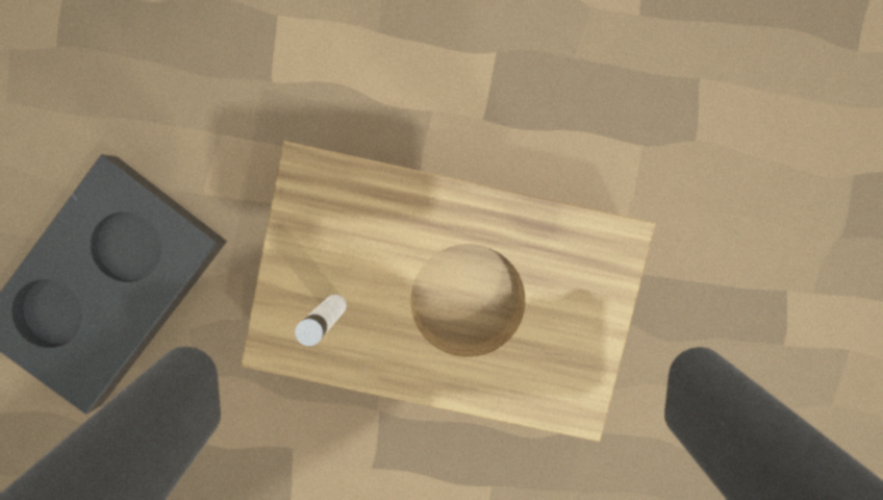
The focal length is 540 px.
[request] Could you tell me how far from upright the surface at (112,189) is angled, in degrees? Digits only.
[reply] 90
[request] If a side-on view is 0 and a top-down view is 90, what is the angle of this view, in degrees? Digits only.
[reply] 85
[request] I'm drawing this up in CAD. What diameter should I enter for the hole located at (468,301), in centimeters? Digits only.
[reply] 4
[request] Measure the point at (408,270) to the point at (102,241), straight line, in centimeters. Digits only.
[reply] 12
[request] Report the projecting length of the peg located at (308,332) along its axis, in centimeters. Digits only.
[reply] 4
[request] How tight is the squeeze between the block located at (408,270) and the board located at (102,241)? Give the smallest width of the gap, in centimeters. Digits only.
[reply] 2
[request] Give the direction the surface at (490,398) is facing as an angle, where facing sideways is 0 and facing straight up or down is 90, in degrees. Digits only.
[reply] 90
